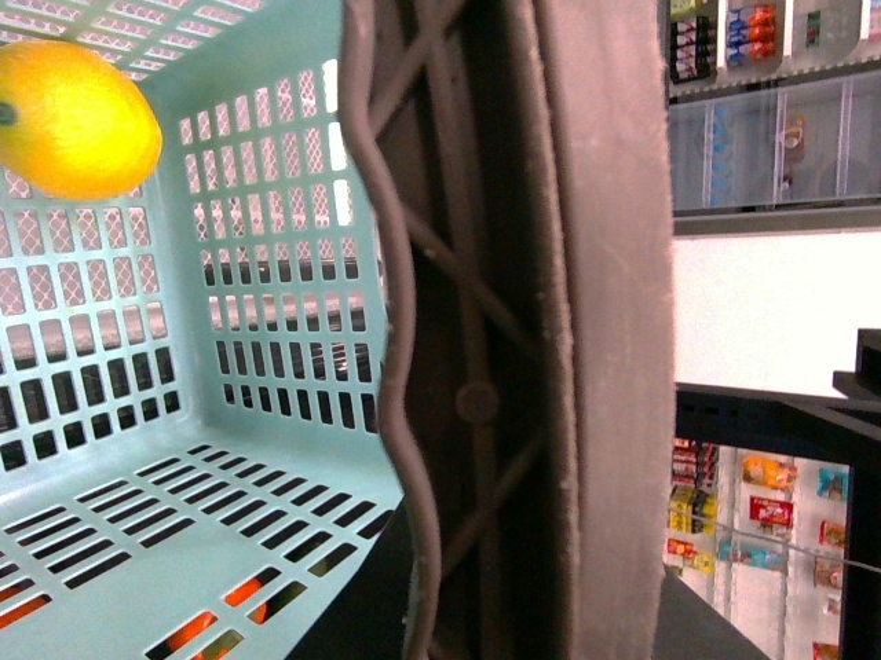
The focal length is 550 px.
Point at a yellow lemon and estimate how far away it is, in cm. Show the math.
Position in the image: (76, 116)
Opposite edges: (81, 46), (81, 200)
Span in the image = 200 - 46 = 154 px
True span ~ 6.5 cm
Distance from the camera = focal length * true span / span in the image = 550 * 6.5 / 154 = 23.2 cm
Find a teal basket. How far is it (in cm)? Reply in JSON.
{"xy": [263, 455], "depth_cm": 31.2}
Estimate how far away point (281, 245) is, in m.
0.289
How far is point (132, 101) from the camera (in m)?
0.245
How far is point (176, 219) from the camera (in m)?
0.317
